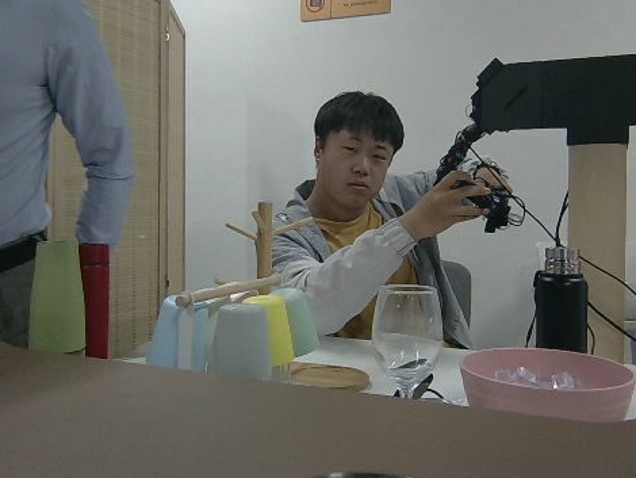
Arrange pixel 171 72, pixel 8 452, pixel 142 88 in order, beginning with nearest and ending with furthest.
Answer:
1. pixel 8 452
2. pixel 142 88
3. pixel 171 72

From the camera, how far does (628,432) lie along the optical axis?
19.29 inches

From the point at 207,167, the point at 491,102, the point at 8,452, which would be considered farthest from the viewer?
the point at 207,167

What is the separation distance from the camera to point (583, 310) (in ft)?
2.902

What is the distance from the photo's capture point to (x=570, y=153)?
3.543ft

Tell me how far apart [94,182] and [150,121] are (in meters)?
0.933

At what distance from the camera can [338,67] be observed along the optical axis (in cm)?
260.0

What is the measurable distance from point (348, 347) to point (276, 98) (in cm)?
167.3

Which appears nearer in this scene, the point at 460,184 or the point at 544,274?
the point at 544,274

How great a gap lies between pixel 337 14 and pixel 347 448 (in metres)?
2.391

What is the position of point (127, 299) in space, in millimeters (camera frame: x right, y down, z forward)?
(-564, 180, 1904)

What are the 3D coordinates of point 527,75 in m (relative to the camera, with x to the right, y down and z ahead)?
(0.373, -0.292, 1.101)

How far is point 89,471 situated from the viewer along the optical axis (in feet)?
1.412

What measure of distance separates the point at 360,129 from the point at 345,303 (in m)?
0.342

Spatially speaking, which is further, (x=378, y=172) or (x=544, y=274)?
(x=378, y=172)

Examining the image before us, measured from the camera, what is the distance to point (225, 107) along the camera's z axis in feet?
9.206

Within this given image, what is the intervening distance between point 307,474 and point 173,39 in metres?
1.894

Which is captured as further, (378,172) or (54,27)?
(378,172)

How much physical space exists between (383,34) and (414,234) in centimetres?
167.5

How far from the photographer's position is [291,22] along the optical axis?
267.3 cm

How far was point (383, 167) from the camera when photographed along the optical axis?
4.107 feet

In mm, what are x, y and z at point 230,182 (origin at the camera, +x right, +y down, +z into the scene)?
(-387, -253, 2806)

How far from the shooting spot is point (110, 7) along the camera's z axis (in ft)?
5.877
